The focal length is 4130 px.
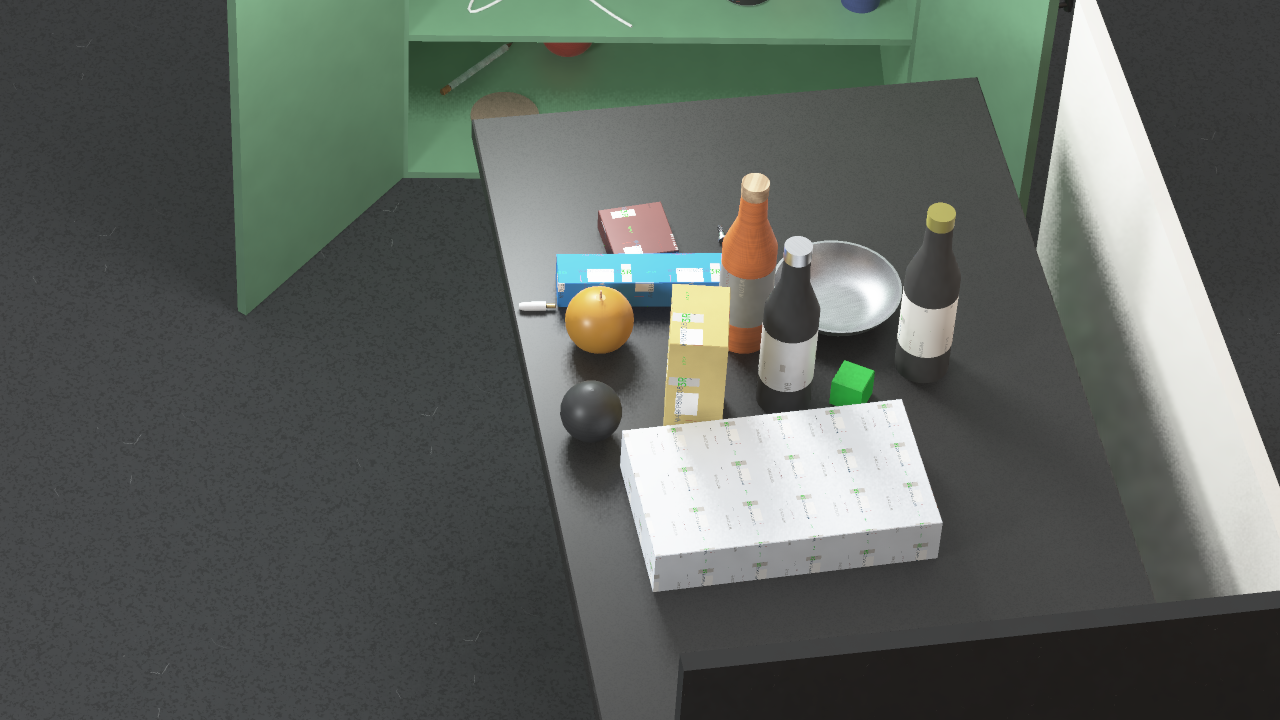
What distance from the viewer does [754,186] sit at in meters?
4.395

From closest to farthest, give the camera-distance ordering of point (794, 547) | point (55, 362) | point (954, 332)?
point (794, 547) → point (954, 332) → point (55, 362)

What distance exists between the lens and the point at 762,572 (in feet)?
14.133

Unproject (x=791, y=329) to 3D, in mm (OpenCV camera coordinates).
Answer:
(161, -32, 4382)

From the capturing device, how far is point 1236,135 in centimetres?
576.6

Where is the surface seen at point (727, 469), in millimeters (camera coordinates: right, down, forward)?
(92, 115, 4345)

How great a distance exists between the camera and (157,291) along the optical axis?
5.457 meters

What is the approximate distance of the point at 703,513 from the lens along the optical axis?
430.0cm

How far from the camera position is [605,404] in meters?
4.399

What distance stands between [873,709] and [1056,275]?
4.931ft

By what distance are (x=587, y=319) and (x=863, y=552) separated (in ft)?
1.368

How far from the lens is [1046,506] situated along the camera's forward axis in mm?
4406

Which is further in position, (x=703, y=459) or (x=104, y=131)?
(x=104, y=131)

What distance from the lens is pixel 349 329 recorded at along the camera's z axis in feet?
17.796

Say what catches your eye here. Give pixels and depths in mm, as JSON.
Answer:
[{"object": "box", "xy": [697, 354], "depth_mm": 4327}, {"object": "bowl", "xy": [851, 287], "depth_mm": 4619}]

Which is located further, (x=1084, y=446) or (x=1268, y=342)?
(x=1268, y=342)

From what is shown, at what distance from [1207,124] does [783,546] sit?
1.710 meters

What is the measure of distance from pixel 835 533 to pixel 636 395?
1.060 feet
